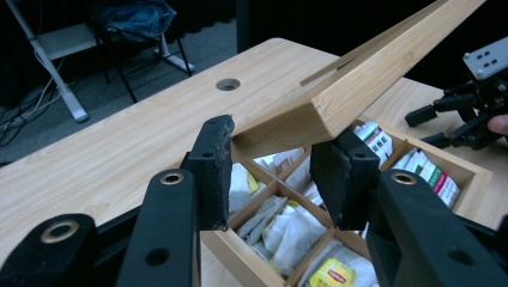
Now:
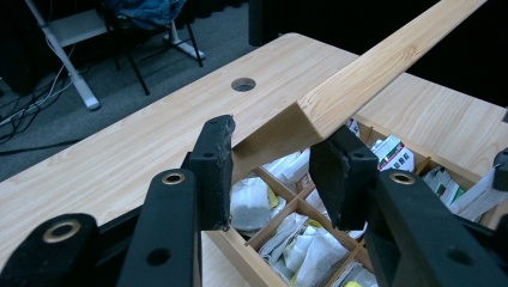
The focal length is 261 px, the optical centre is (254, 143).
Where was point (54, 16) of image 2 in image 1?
[43, 29]
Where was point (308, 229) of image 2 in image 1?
[287, 209]
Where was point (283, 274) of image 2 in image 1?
[262, 255]
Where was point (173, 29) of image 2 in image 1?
[163, 42]
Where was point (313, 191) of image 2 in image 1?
[292, 174]
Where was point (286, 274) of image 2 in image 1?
[266, 255]
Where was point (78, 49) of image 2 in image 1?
[67, 63]
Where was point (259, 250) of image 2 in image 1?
[238, 231]
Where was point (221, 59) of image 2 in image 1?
hidden
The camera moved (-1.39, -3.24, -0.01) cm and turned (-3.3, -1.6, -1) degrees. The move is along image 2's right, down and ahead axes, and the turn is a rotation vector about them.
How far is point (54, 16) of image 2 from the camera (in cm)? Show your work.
Same point in image 1: (43, 29)
Lens distortion: small
Corrected for the turn = (43, 29) rotated by (3.3, 1.6, 1) degrees = (51, 10)
Parallax in y = 10 − 16 = -6 px, too small to triangulate
Estimated depth ≈ 155.0 cm
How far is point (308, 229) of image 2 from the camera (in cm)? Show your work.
Same point in image 1: (287, 209)
Lens distortion: small
Corrected for the turn = (287, 209) rotated by (3.3, 1.6, 1) degrees = (293, 194)
Parallax in y = 194 − 229 = -35 px
Pixels from centre = 194 − 143 = 51 px
Depth = (focal length × move down − pixels from centre × move ahead) / parallax = (261 × (-3.24) − 51 × (-0.01)) / (-35) = (-845.64 − (-0.51)) / (-35) = -845.13 / (-35) = 24.1 cm
